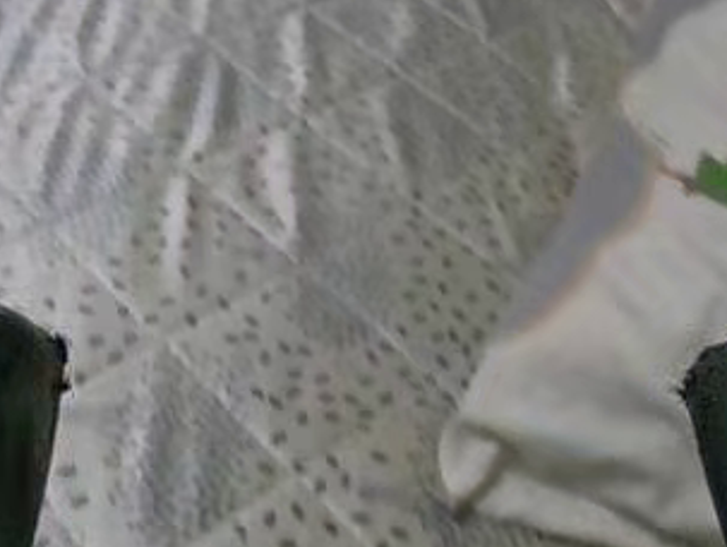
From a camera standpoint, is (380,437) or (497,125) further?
(497,125)

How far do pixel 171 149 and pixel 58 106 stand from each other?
79 mm

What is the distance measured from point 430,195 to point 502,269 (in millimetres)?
71

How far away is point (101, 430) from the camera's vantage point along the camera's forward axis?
461mm

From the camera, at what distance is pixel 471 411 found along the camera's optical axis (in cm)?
47.5

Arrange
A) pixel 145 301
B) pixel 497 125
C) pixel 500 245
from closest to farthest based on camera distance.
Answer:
pixel 145 301 < pixel 500 245 < pixel 497 125

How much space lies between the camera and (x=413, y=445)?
49.7 cm

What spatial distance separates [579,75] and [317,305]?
343 millimetres

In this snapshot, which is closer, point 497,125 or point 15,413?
point 15,413

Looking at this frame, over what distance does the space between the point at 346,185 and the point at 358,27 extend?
18.4cm

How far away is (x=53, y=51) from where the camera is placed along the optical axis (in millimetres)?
651

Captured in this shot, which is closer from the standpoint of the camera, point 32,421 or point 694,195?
point 32,421

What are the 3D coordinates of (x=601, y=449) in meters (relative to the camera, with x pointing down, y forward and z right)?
(0.081, 0.449, 0.107)

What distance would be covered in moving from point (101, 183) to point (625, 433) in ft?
1.07

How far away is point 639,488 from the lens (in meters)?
0.45

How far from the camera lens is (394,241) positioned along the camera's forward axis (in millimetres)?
596

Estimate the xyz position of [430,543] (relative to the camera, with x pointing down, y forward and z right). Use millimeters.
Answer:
(128, 461, 31)

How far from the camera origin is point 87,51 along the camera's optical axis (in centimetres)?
65.8

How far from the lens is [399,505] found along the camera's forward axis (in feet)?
1.55

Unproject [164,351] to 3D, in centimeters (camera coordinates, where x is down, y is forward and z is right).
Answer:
(4.1, 50.1, -10.4)

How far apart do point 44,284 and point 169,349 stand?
3.09 inches

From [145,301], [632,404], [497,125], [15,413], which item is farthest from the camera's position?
[497,125]

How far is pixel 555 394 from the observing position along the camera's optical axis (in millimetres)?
457
